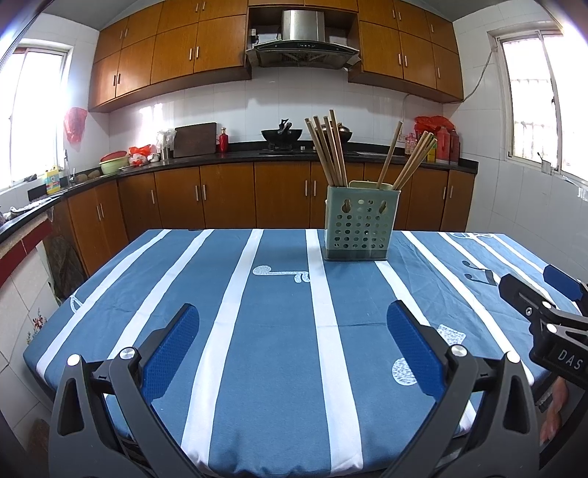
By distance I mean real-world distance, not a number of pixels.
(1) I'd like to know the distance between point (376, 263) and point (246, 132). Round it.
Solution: Approx. 182 cm
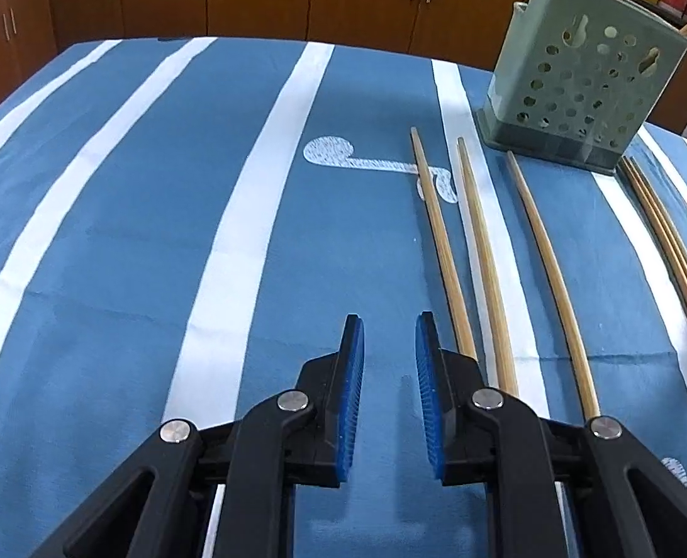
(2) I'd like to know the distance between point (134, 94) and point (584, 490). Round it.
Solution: Approx. 36 cm
